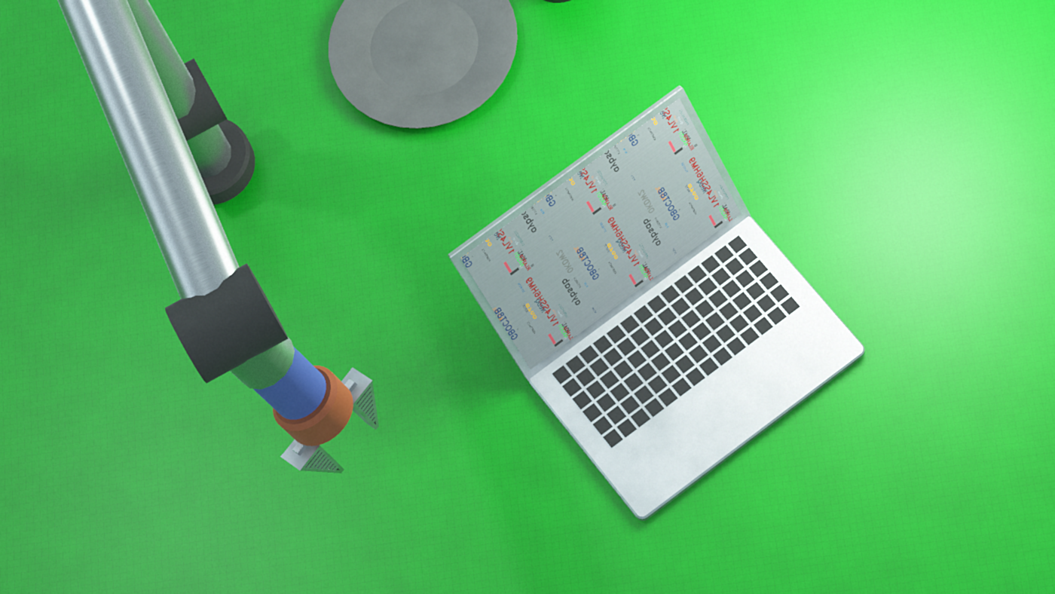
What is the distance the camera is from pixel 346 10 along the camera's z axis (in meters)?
3.017

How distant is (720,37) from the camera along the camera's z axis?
2.955 meters

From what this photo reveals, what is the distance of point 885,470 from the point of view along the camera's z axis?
2.738 m

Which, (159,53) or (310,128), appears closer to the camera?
(159,53)

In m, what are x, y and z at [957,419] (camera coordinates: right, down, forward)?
(0.466, 0.133, 2.748)

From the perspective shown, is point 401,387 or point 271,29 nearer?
point 401,387

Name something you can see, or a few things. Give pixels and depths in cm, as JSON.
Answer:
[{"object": "plate", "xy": [421, 56], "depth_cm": 299.3}]

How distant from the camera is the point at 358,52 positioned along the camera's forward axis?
3.001m

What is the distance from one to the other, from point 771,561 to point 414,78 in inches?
28.37

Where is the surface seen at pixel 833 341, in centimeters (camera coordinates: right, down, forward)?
(33.6, 4.9, 278.7)

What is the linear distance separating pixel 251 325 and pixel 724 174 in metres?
0.758

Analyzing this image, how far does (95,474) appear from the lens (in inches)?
112.54

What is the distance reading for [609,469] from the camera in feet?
9.078

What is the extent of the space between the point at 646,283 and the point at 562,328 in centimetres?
10.9

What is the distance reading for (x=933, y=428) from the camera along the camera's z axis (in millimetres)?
2748

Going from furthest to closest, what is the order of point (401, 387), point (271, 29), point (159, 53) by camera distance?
point (271, 29) > point (401, 387) > point (159, 53)

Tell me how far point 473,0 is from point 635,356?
49.7 centimetres

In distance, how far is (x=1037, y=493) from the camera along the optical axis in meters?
2.707
